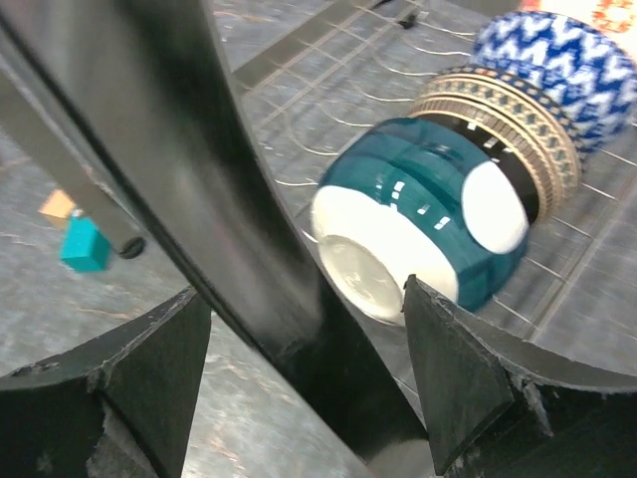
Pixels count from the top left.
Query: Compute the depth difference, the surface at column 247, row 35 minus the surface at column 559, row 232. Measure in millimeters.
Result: 161 mm
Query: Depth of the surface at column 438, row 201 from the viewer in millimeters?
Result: 180 mm
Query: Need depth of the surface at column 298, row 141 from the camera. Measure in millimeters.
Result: 400 mm
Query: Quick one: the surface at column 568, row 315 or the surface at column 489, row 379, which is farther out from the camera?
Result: The surface at column 568, row 315
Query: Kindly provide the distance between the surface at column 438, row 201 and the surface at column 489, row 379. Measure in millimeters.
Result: 113 mm
